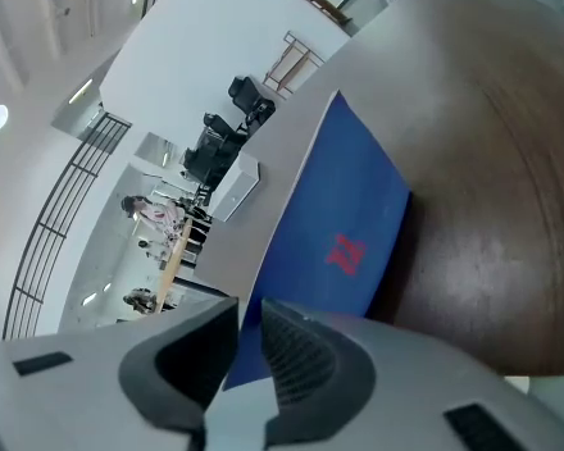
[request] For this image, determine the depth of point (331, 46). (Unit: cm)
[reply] 183.7cm.
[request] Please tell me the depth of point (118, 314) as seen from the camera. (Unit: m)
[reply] 4.003m.
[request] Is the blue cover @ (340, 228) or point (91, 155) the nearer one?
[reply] The blue cover @ (340, 228).
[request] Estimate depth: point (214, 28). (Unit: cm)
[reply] 170.7cm.
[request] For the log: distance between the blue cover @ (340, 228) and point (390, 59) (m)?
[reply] 0.424m.
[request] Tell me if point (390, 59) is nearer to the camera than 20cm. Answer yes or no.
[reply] No.
